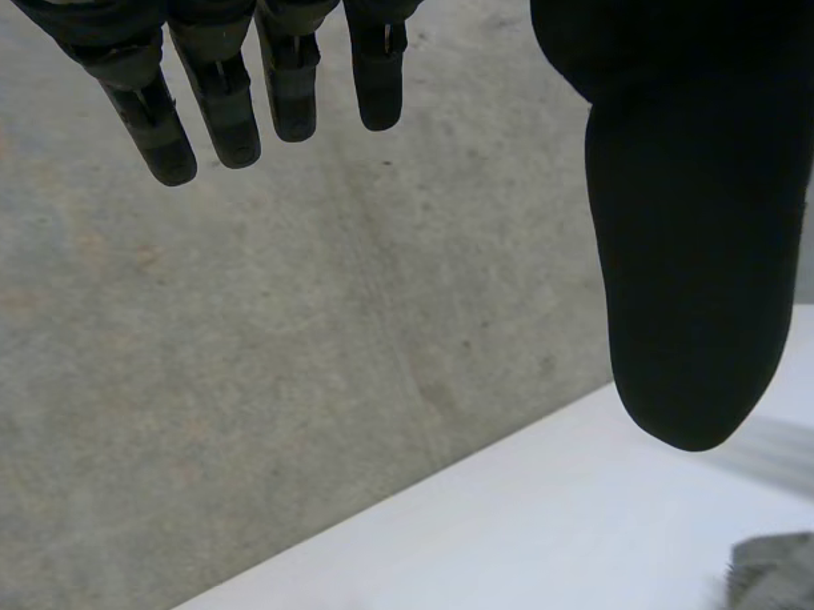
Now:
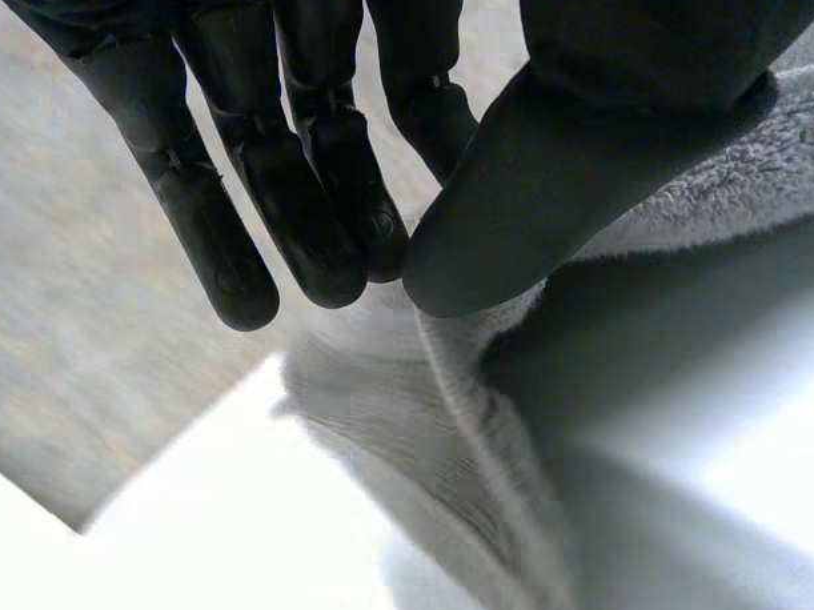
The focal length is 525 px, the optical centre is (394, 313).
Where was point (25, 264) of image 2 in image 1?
[72, 434]
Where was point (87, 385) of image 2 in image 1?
[78, 554]
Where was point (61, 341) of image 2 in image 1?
[73, 509]
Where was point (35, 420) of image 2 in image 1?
[17, 576]
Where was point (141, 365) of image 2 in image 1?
[134, 548]
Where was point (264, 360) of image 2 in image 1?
[244, 570]
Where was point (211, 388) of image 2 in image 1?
[187, 584]
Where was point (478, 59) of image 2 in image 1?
[515, 351]
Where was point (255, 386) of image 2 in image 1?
[228, 604]
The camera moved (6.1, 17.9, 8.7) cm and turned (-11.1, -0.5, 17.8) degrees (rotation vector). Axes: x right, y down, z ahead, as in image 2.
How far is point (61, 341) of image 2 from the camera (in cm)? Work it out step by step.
Same point in image 1: (73, 509)
Lens distortion: small
Corrected for the turn = (73, 509) rotated by (11.1, 0.5, -17.8) degrees = (155, 481)
Disparity in y = 481 - 341 = 140 px
Pixels from centre = 481 - 313 = 168 px
Depth = (focal length * move down - pixels from centre * move ahead) / disparity = (525 * 17.9 - 168 * 8.7) / 140 = (9397.5 - 1461.6) / 140 = 7935.9 / 140 = 56.7 cm
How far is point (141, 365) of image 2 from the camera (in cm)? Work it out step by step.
Same point in image 1: (134, 548)
Lens distortion: small
Corrected for the turn = (134, 548) rotated by (11.1, 0.5, -17.8) degrees = (221, 496)
Disparity in y = 496 - 365 = 131 px
Pixels from centre = 496 - 313 = 183 px
Depth = (focal length * move down - pixels from centre * move ahead) / disparity = (525 * 17.9 - 183 * 8.7) / 131 = (9397.5 - 1592.1) / 131 = 7805.4 / 131 = 59.6 cm
